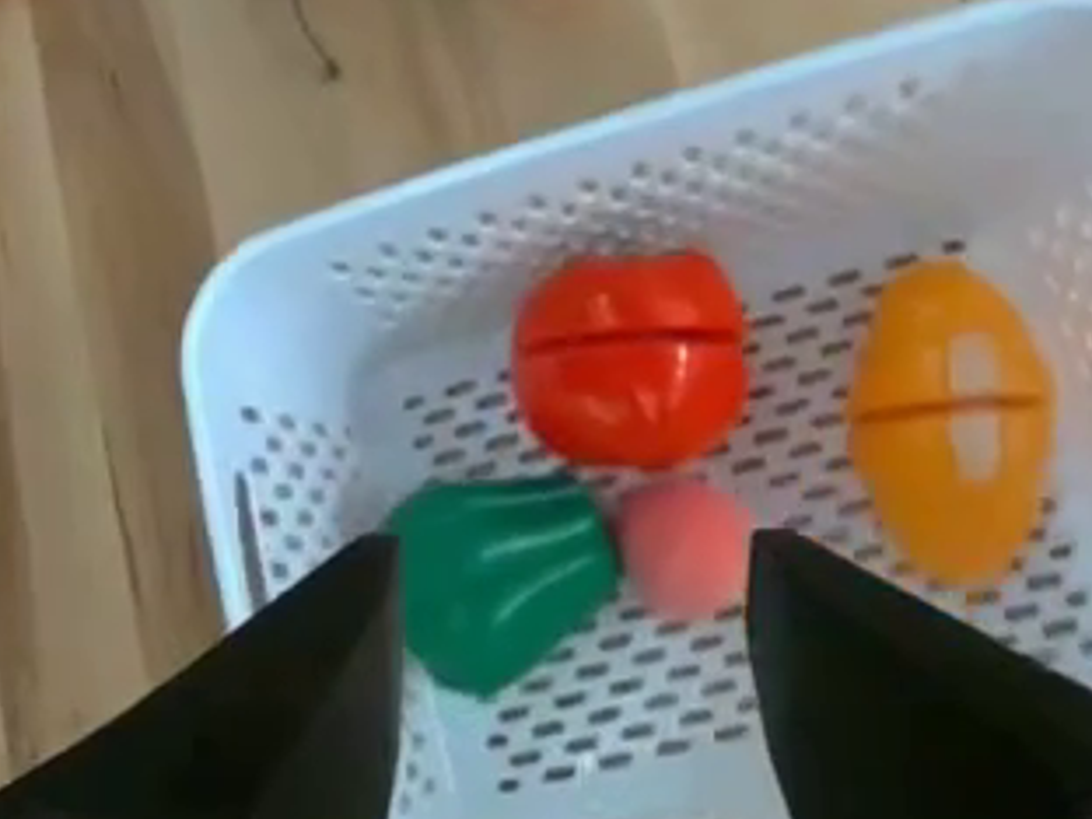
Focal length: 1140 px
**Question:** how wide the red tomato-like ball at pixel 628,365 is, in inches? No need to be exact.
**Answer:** 2 in

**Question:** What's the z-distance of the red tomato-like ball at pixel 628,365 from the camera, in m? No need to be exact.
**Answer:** 0.24 m

